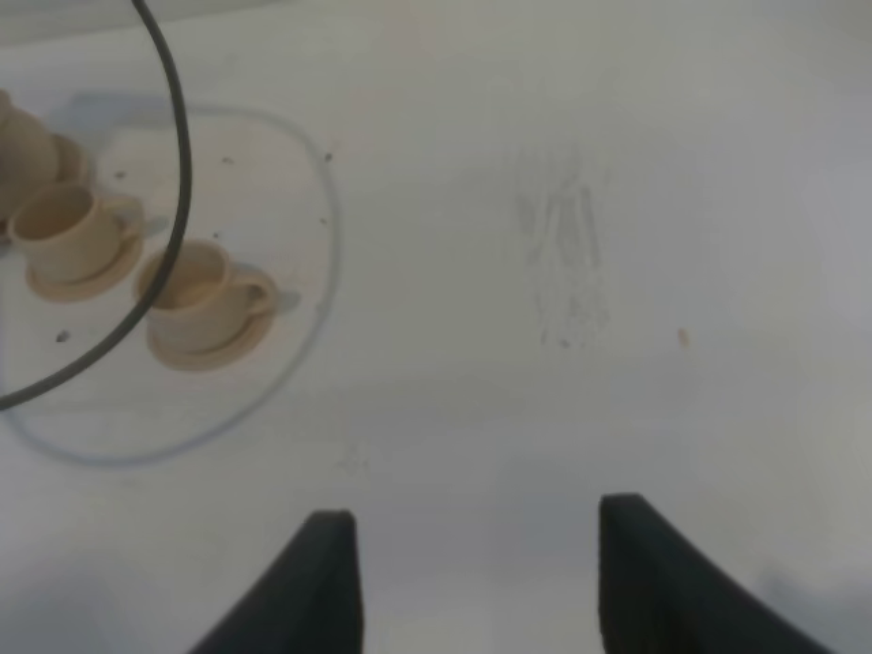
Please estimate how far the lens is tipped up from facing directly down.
40°.

